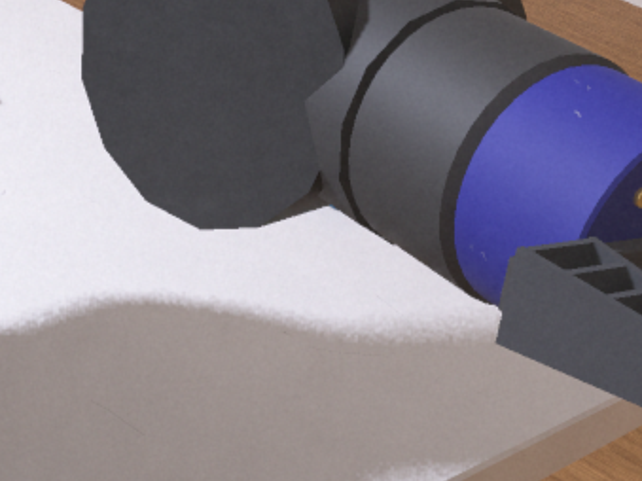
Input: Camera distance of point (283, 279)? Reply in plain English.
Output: Its depth is about 78.5 cm.
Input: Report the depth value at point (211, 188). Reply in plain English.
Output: Estimated at 47.0 cm.
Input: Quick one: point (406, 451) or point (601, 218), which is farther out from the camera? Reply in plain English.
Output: It would be point (406, 451).
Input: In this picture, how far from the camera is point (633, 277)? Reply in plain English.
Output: Somewhere near 34.7 cm.
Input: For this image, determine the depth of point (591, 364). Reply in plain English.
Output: About 33.7 cm from the camera.
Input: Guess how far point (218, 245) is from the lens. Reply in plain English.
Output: Depth: 80.3 cm.
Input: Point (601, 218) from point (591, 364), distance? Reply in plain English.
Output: Looks like 4.4 cm.
